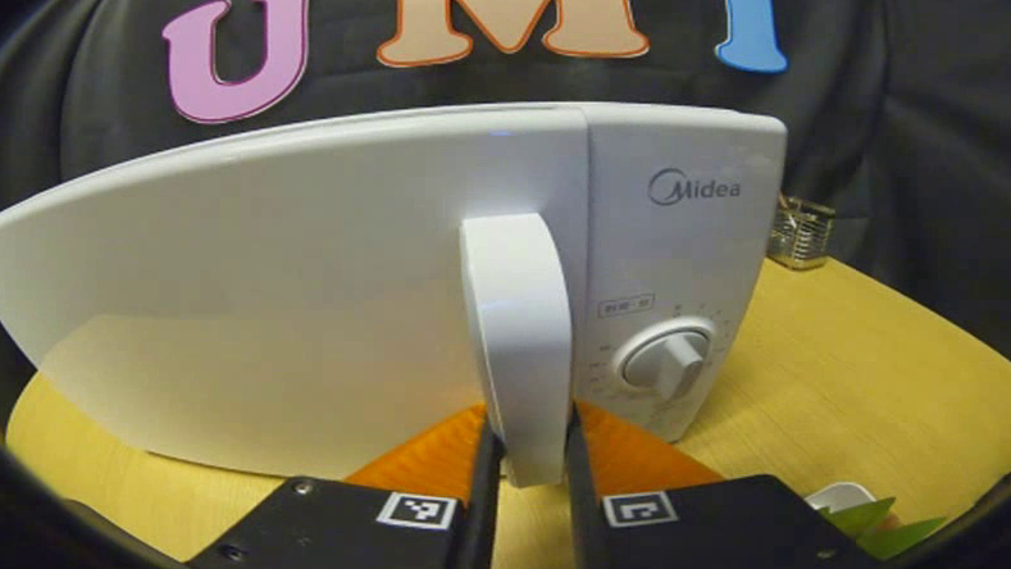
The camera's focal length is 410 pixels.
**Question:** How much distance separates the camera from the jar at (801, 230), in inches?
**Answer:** 17.6

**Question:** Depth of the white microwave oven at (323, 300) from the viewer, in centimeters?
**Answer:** 11.6

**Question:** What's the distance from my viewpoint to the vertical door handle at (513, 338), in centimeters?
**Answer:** 9.2

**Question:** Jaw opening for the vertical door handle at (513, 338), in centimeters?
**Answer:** 2.3

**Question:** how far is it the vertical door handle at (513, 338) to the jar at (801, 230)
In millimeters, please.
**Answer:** 510

